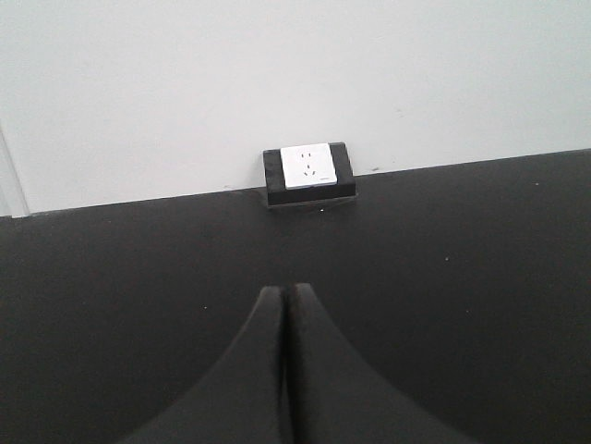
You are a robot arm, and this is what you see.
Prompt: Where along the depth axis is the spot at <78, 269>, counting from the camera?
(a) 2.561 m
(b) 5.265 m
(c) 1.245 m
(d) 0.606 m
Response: d

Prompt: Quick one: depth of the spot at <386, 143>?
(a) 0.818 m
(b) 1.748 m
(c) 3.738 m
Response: a

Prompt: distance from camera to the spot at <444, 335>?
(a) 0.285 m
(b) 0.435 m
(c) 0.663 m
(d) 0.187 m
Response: b

